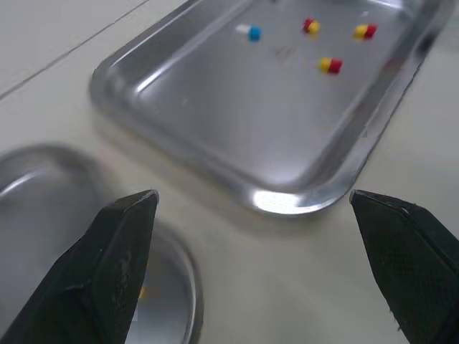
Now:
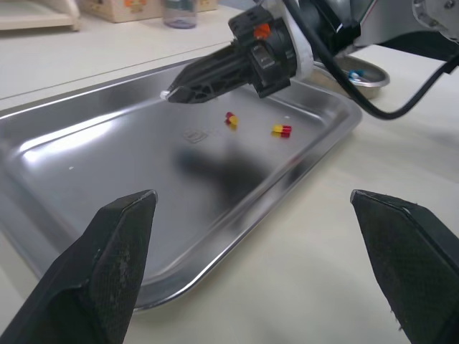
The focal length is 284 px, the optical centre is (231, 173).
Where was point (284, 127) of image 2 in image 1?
[369, 26]
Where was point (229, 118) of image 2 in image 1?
[309, 25]
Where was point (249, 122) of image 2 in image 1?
[328, 26]
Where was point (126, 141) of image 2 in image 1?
[220, 68]
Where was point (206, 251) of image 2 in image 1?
[348, 160]
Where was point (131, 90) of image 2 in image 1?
[204, 11]
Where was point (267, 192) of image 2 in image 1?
[381, 102]
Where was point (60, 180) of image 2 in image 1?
[183, 115]
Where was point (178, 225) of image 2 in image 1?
[300, 141]
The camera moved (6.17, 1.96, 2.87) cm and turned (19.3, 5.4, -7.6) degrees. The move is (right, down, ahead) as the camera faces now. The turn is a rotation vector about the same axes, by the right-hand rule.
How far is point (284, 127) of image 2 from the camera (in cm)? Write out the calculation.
In image 1: (369, 26)
Lens distortion: small
Corrected for the turn = (369, 26) rotated by (-19.3, -5.4, 7.6) degrees = (336, 151)
Disparity in x = 336 - 284 = 52 px
Pixels from centre = 336 - 231 = 105 px
Depth = (focal length * move right - pixels from centre * move ahead) / disparity = (284 * 6.17 - 105 * 2.87) / 52 = (1752.28 - 301.35) / 52 = 1450.93 / 52 = 27.9 cm
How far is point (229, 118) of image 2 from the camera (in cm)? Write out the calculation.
In image 1: (309, 25)
Lens distortion: small
Corrected for the turn = (309, 25) rotated by (-19.3, -5.4, 7.6) degrees = (285, 142)
Disparity in x = 285 - 229 = 56 px
Pixels from centre = 285 - 231 = 54 px
Depth = (focal length * move right - pixels from centre * move ahead) / disparity = (284 * 6.17 - 54 * 2.87) / 56 = (1752.28 - 154.98) / 56 = 1597.3 / 56 = 28.5 cm
